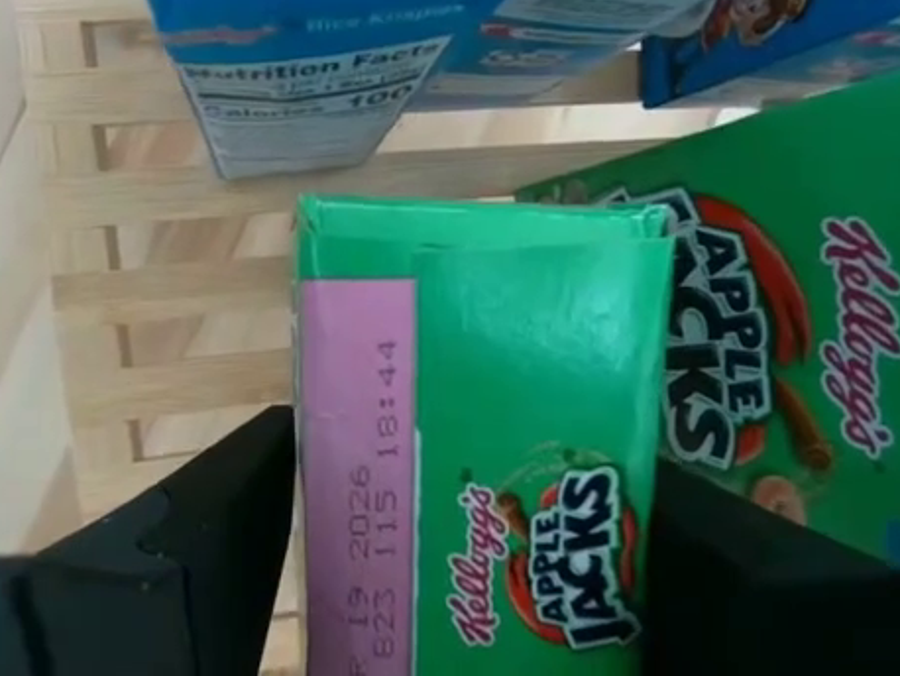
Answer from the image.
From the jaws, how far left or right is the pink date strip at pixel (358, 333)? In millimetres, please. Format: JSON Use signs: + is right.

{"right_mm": -10}

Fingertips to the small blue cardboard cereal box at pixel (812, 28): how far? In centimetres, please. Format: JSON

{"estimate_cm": 12.6}

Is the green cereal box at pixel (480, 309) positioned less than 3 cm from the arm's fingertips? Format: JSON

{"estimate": false}

